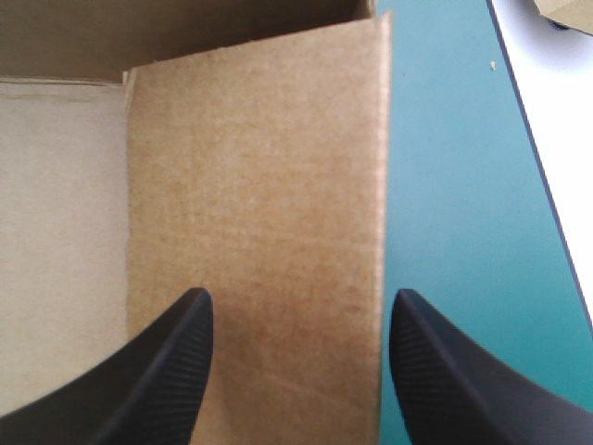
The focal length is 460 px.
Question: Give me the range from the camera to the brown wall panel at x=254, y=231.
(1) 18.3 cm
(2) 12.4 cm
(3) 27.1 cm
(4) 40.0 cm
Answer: 2

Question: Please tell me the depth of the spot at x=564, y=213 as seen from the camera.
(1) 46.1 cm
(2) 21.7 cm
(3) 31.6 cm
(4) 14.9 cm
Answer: 2

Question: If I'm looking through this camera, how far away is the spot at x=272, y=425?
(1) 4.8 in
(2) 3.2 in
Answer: 1

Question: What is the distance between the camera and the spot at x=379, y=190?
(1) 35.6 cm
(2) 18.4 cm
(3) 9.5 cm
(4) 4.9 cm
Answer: 3

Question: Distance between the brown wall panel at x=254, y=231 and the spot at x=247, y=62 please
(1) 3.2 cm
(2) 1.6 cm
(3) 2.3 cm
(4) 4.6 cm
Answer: 4

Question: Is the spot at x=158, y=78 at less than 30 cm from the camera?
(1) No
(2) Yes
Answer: 2

